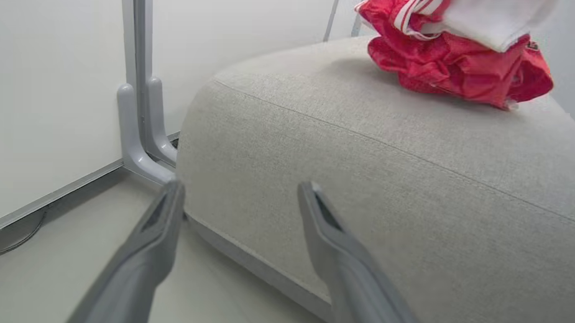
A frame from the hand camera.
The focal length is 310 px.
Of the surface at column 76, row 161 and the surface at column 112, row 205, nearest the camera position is the surface at column 76, row 161.
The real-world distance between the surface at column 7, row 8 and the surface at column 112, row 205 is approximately 39 cm.
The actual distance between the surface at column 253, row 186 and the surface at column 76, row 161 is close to 37 cm.
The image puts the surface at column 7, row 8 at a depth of 34 cm.
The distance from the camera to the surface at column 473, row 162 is 31 cm.
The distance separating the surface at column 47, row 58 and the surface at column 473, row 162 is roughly 56 cm.
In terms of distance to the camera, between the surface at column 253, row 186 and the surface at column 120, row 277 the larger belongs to the surface at column 253, row 186.
